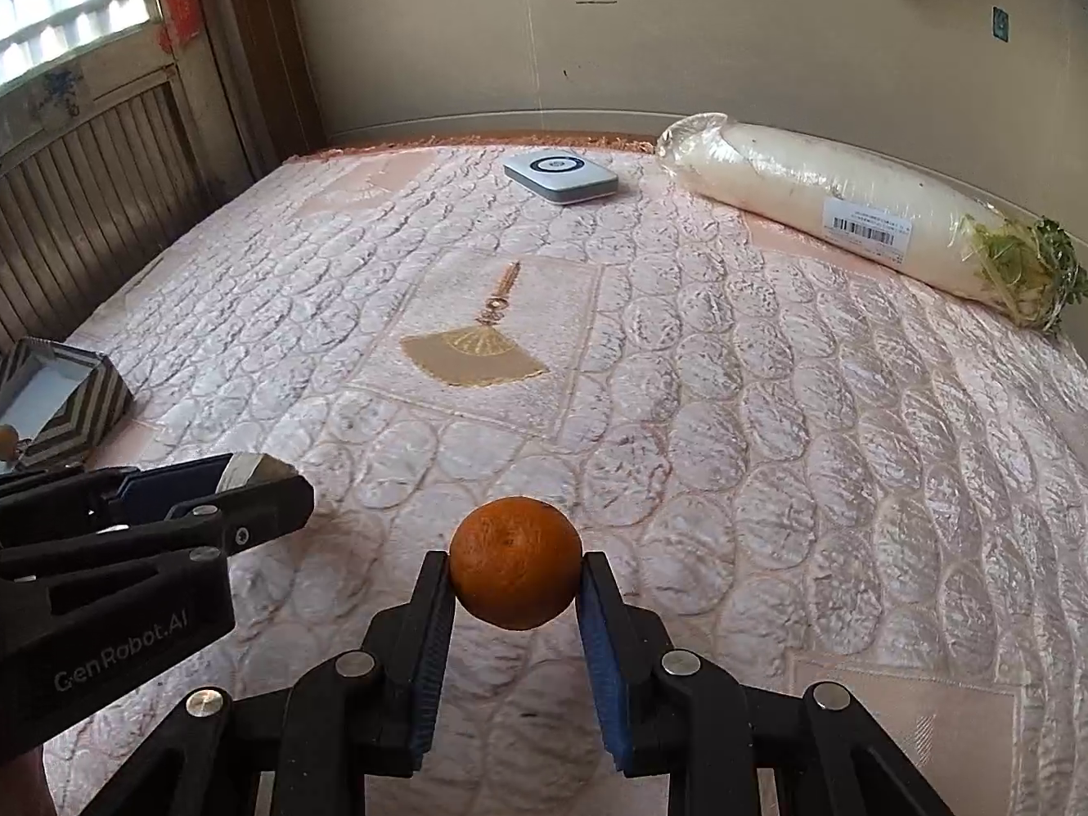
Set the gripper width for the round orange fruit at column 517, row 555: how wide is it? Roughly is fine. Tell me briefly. 30 mm wide.
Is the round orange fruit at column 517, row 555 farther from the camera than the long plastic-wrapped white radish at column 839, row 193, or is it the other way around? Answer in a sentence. That's the long plastic-wrapped white radish.
